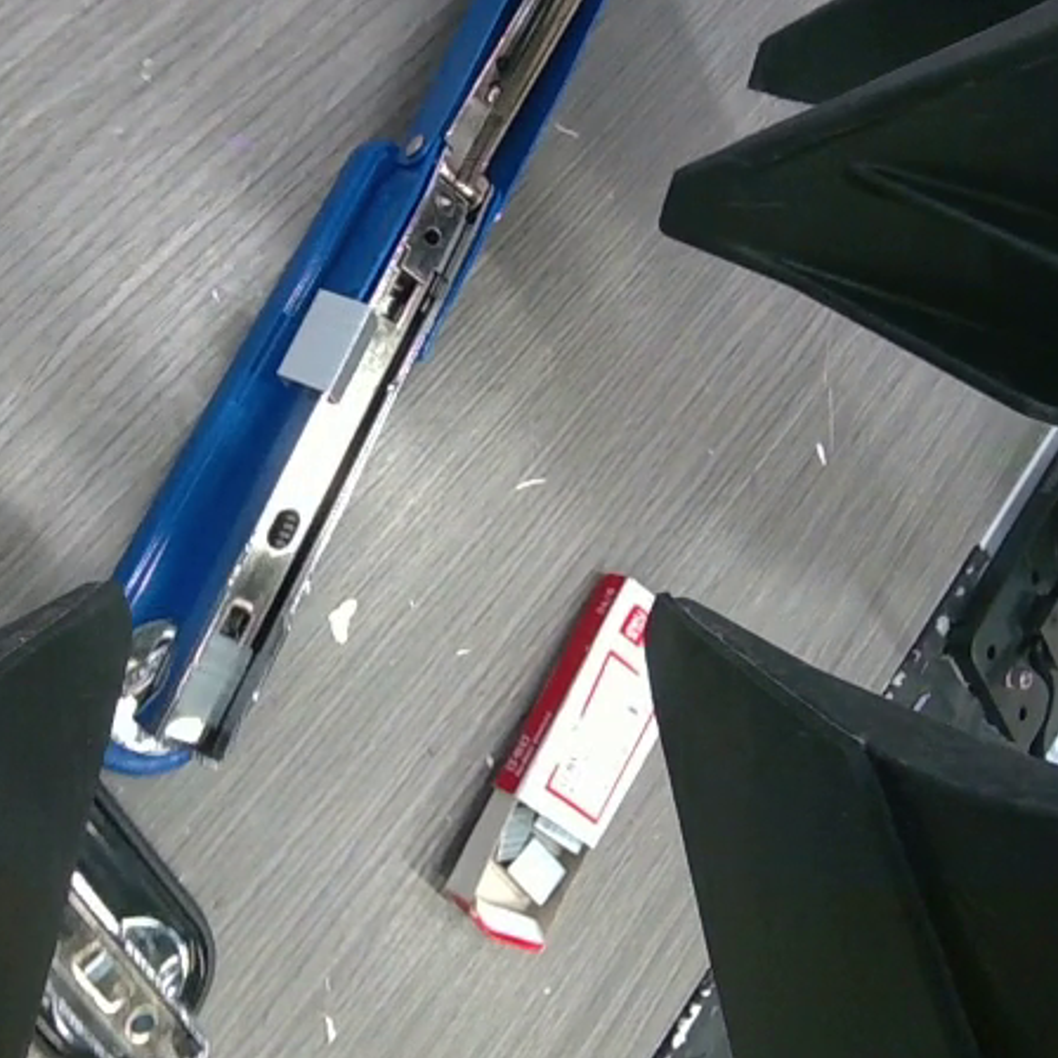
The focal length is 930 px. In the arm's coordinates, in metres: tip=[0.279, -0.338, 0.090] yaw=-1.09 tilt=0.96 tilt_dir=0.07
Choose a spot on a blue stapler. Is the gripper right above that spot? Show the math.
Blue stapler: at (220, 556)
Spot straight below the gripper: (277, 576)
Gap right in the picture ≈ -0.009 m
Gap up in the picture ≈ 0.004 m
Picture right, in the arm's axes = (cos(yaw), sin(yaw)) = (cos(-1.09), sin(-1.09)) = (0.462, -0.887)
Picture up, in the arm's axes = (-sin(yaw), cos(yaw)) = (0.887, 0.462)
Move = gap right * picture right + gap up * picture up = -0.009 * (0.462, -0.887) + 0.004 * (0.887, 0.462) = (-0.001, 0.010) m
Target = tip + move = (0.279, -0.338) + (-0.001, 0.010) = (0.278, -0.328) m
Distance to move = sqrt((-0.001)^2 + 0.010^2) = 0.010 m
Lined up (within 0.02 m)? 0.010 < 0.02, so yes
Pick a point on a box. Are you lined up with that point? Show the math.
Box: at (589, 738)
Spot straight below the gripper: (277, 576)
Gap right in the picture ≈ 0.098 m
Gap up in the picture ≈ -0.051 m
Picture right, in the arm's axes = (cos(yaw), sin(yaw)) = (cos(-1.09), sin(-1.09)) = (0.462, -0.887)
Picture up, in the arm's axes = (-sin(yaw), cos(yaw)) = (0.887, 0.462)
Move = gap right * picture right + gap up * picture up = 0.098 * (0.462, -0.887) + (-0.051) * (0.887, 0.462) = (0.000, -0.110) m
Target = tip + move = (0.279, -0.338) + (0.000, -0.110) = (0.279, -0.448) m
Distance to move = sqrt(0.000^2 + (-0.110)^2) = 0.110 m
Lined up (within 0.02 m)? 0.110 >= 0.02, so no
